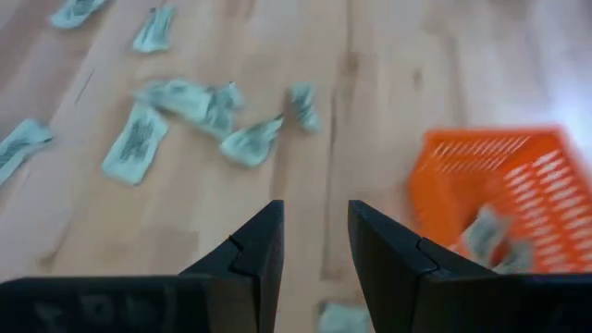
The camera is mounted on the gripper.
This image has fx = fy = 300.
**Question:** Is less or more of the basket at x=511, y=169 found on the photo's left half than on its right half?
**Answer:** Less

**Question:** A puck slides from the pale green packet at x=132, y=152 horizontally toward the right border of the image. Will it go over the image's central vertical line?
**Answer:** Yes

